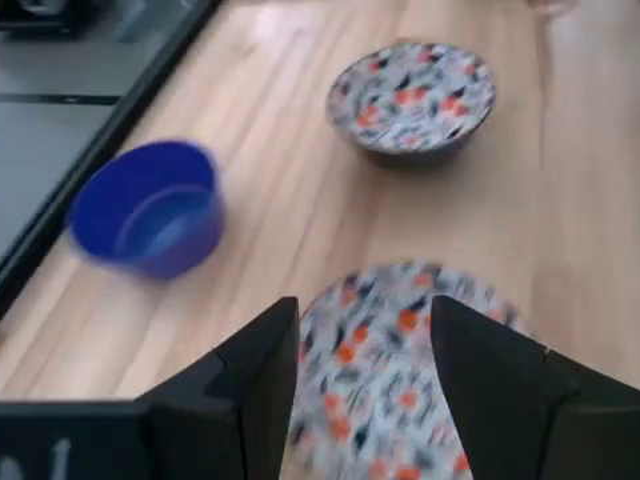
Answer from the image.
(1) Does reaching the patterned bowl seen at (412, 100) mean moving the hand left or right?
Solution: right
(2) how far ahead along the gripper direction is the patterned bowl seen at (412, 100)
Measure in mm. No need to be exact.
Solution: 284
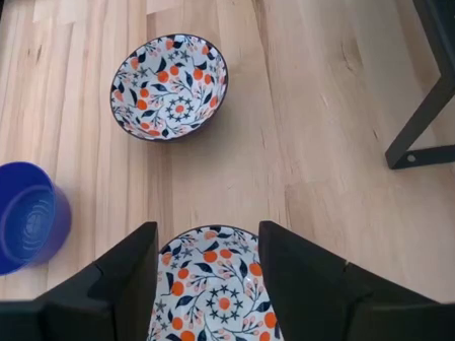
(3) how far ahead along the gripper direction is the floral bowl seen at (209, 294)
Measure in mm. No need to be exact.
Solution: 142
